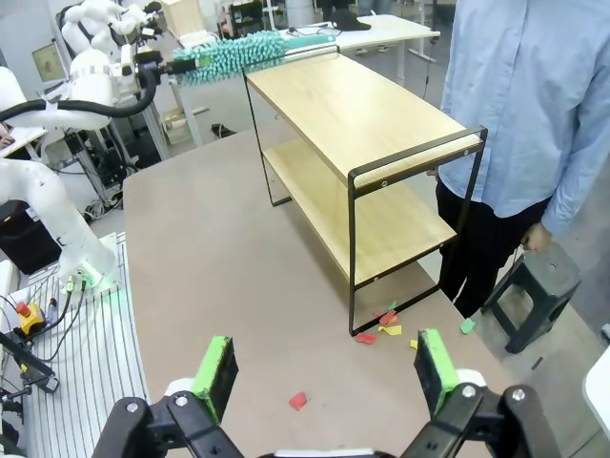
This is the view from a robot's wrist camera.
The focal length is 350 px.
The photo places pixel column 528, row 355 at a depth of 1.163 m.
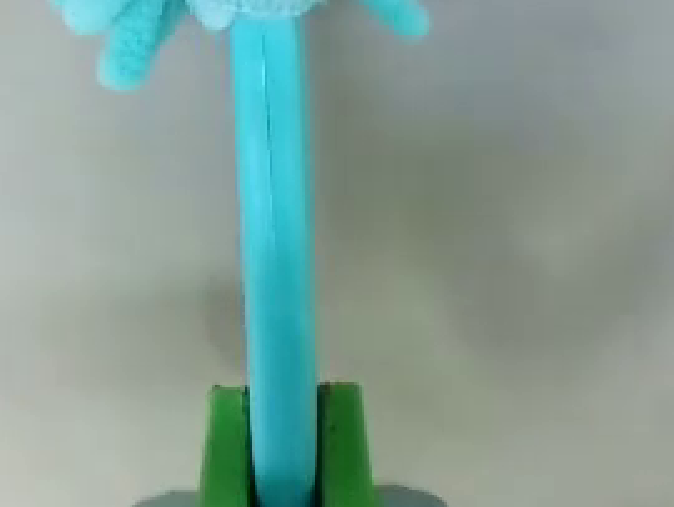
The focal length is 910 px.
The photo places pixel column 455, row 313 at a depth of 0.200 m.
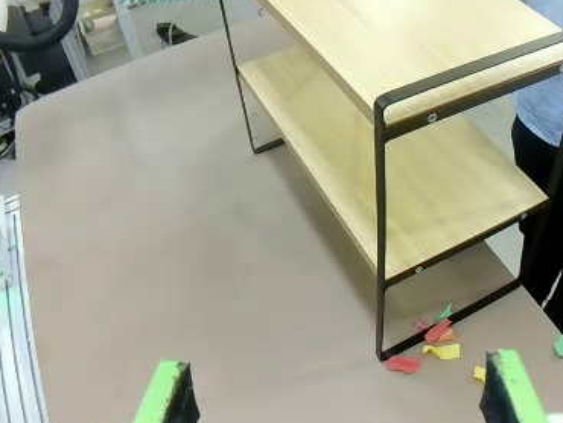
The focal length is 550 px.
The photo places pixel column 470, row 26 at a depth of 0.406 m.
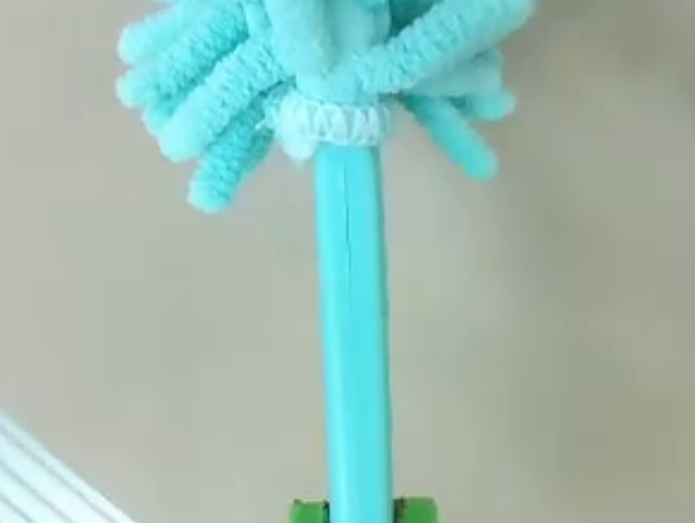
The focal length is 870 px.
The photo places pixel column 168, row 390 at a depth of 0.353 m.
